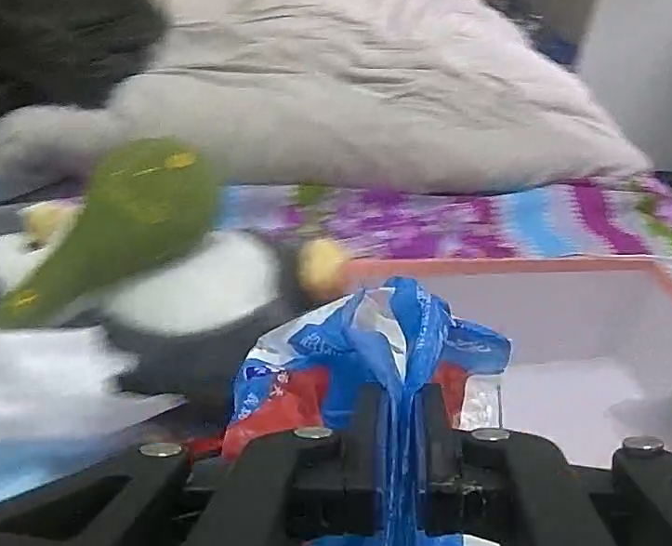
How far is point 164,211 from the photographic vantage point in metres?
0.481

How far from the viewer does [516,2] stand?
6.653 ft

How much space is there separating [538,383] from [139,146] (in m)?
0.401

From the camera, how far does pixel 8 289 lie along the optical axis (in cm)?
45.0

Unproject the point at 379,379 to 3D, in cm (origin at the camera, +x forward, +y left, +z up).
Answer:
(13.6, -0.8, -2.1)

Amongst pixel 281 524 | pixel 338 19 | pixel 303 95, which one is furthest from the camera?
pixel 338 19

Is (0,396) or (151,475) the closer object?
(151,475)

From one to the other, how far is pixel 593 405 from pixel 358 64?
659 mm

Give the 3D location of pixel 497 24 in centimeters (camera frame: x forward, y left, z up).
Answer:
(141.7, -34.6, 53.9)

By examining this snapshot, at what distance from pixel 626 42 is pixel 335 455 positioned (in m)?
2.214

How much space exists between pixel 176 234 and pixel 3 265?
0.435 ft

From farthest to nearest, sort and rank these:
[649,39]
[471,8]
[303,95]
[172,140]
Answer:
[649,39] → [471,8] → [303,95] → [172,140]

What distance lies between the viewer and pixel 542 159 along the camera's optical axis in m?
0.911

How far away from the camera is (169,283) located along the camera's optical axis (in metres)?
0.483

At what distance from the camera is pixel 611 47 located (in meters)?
1.975

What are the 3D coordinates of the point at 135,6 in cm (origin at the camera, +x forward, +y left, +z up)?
(94.7, 30.3, 38.8)

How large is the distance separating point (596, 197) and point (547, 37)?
1.234m

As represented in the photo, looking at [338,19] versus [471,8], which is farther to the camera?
[471,8]

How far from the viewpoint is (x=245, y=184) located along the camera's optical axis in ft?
2.432

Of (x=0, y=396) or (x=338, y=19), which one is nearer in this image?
(x=0, y=396)

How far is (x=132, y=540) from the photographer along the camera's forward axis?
3.01 inches

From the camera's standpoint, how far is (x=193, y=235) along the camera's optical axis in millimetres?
495

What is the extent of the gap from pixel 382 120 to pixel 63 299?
472mm
